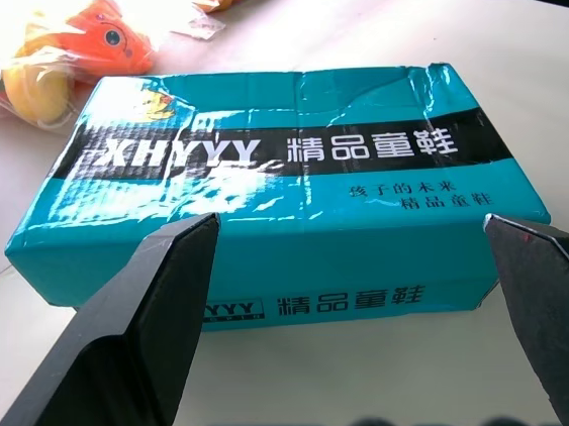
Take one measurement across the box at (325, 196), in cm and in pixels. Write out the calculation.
Real size ≈ 20.9 cm
Opposite edges: (27, 210), (532, 187)
Size in the image = √((532 − 27)² + (210 − 187)²) = 506 px
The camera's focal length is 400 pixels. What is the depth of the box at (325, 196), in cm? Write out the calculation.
Depth = focal length × real size ÷ size in the image = 400 × 20.9 ÷ 506 = 16.5 cm
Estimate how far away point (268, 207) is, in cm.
15.9
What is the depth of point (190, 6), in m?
0.448
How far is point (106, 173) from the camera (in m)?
0.172
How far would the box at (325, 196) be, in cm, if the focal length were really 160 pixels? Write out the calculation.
Depth = focal length × real size ÷ size in the image = 160 × 20.9 ÷ 506 = 6.6 cm
